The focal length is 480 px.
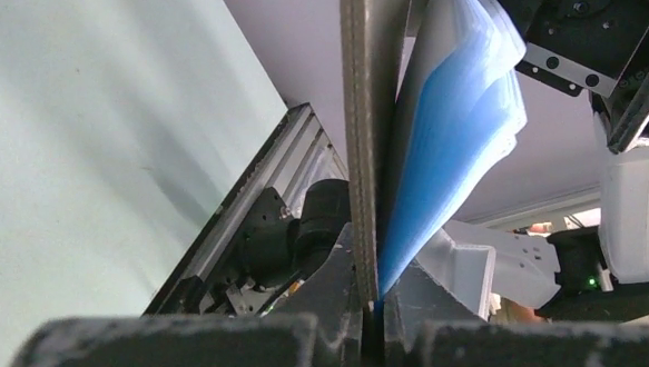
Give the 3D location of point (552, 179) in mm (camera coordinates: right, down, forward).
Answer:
(365, -6, 726)

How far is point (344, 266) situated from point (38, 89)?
353 mm

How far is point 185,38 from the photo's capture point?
0.54 m

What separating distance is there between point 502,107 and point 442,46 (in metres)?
0.02

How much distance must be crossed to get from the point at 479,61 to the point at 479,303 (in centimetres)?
37.9

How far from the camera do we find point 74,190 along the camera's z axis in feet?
1.24

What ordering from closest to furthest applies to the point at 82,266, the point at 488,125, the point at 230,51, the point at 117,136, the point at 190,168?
the point at 488,125 → the point at 82,266 → the point at 117,136 → the point at 190,168 → the point at 230,51

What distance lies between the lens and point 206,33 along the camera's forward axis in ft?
1.90

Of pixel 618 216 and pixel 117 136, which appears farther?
pixel 117 136

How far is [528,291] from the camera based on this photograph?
44.0 centimetres

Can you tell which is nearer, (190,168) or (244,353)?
(244,353)

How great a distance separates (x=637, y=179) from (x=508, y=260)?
14.0cm

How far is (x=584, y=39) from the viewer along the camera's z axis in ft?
0.68

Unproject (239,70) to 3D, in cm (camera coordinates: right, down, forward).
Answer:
(-10.4, -14.3, 61.9)

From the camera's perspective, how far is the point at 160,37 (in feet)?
1.67

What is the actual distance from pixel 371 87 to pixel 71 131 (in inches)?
14.63

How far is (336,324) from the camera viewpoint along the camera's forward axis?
0.253 ft

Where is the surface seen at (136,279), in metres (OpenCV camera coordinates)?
(-0.147, 0.076, 0.401)

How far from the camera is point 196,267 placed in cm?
45.7

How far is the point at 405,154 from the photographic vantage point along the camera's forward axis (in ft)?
0.29

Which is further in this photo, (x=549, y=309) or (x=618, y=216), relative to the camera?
(x=549, y=309)

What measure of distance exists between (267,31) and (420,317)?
0.67 meters

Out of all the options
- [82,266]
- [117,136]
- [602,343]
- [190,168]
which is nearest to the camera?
[602,343]
